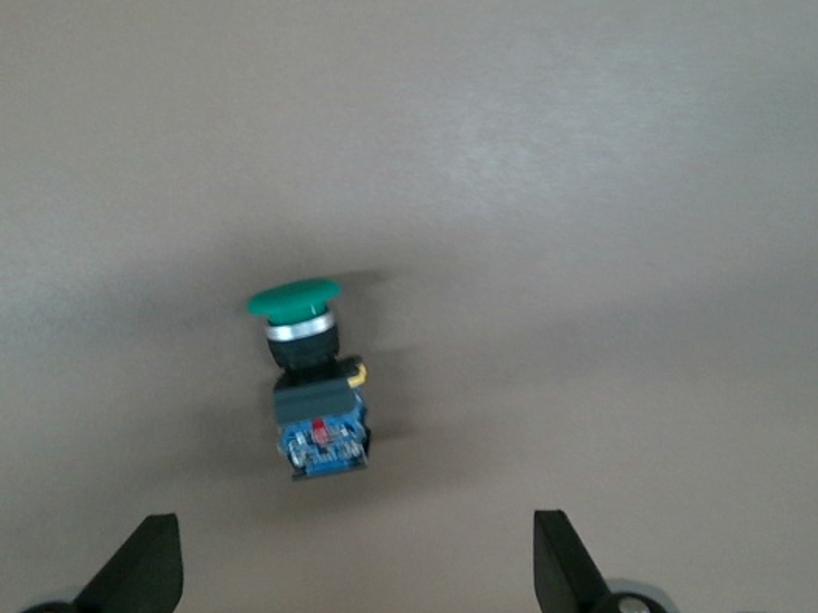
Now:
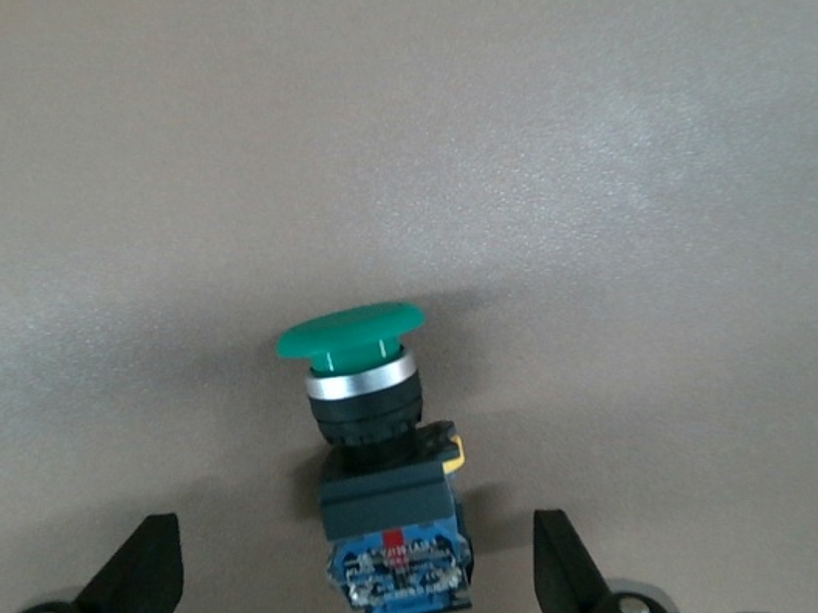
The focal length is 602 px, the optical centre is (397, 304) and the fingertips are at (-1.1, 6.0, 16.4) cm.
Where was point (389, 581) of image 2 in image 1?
[316, 451]
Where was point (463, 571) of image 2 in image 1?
[362, 446]
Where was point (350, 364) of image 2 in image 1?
[292, 318]
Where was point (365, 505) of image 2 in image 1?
[301, 404]
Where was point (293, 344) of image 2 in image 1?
[257, 306]
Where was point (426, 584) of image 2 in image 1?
[339, 453]
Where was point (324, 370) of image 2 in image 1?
[276, 322]
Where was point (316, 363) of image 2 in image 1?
[272, 318]
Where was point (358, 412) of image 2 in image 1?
[297, 348]
